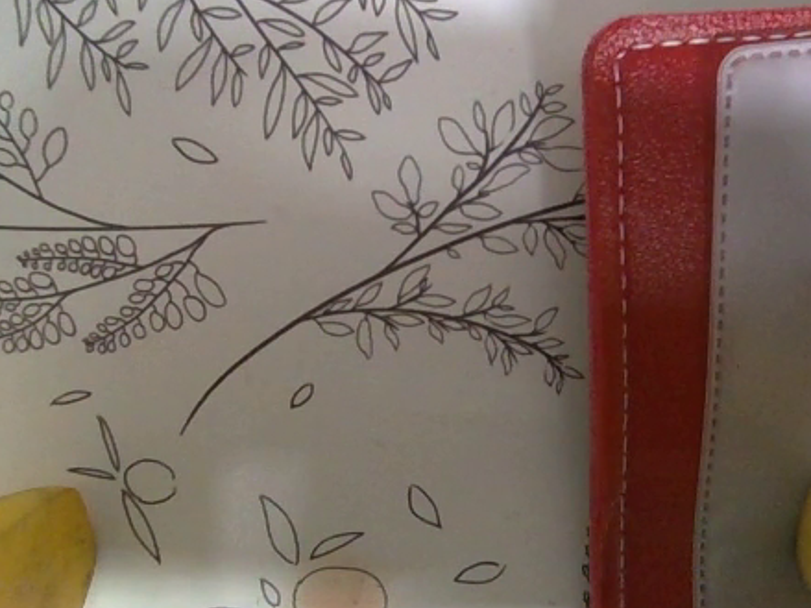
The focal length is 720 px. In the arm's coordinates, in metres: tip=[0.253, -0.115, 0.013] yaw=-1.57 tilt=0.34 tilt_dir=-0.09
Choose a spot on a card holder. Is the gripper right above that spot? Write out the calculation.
Card holder: at (715, 111)
Spot straight below the gripper: (446, 507)
Error right in the picture ≈ 0.030 m
Error up in the picture ≈ 0.051 m
Picture right, in the arm's axes = (cos(yaw), sin(yaw)) = (cos(-1.57), sin(-1.57)) = (0.001, -1.000)
Picture up, in the arm's axes = (-sin(yaw), cos(yaw)) = (1.000, 0.001)
Move = error right × picture right + error up × picture up = 0.030 × (0.001, -1.000) + 0.051 × (1.000, 0.001) = (0.051, -0.030) m
Goal = tip + move = (0.253, -0.115) + (0.051, -0.030) = (0.304, -0.145) m
Distance to move = √(0.051² + (-0.030)²) = 0.059 m
Lined up (within 0.02 m)? 0.059 ≥ 0.02, so no
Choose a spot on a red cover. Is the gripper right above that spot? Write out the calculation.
Red cover: at (651, 67)
Spot straight below the gripper: (446, 507)
Error right in the picture ≈ 0.023 m
Error up in the picture ≈ 0.056 m
Picture right, in the arm's axes = (cos(yaw), sin(yaw)) = (cos(-1.57), sin(-1.57)) = (0.001, -1.000)
Picture up, in the arm's axes = (-sin(yaw), cos(yaw)) = (1.000, 0.001)
Move = error right × picture right + error up × picture up = 0.023 × (0.001, -1.000) + 0.056 × (1.000, 0.001) = (0.056, -0.023) m
Goal = tip + move = (0.253, -0.115) + (0.056, -0.023) = (0.309, -0.138) m
Distance to move = √(0.056² + (-0.023)²) = 0.061 m
Lined up (within 0.02 m)? 0.061 ≥ 0.02, so no
